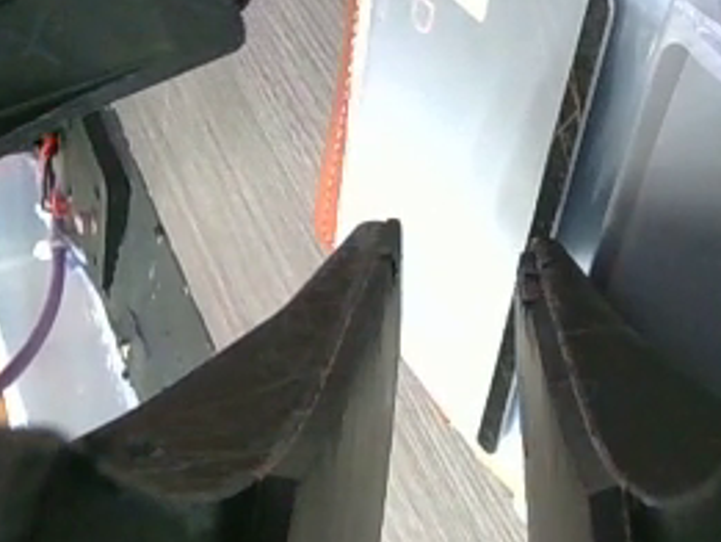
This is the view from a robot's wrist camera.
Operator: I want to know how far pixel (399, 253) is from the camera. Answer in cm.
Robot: 14.6 cm
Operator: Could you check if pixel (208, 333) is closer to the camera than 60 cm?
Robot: Yes
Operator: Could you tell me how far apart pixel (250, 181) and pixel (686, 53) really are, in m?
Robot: 0.186 m
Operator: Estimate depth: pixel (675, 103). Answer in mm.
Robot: 121 mm
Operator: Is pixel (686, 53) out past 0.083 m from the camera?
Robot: Yes
